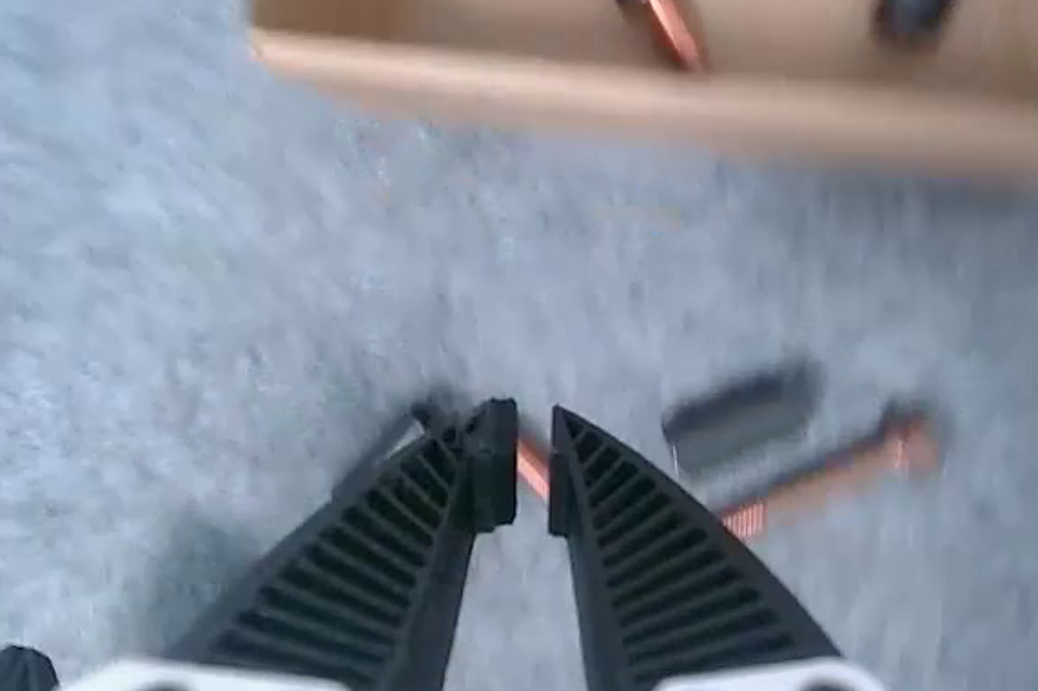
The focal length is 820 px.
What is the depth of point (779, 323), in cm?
22.0
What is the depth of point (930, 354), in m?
0.217
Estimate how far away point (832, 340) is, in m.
0.219
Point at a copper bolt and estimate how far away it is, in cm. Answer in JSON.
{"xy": [904, 447], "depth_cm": 20.6}
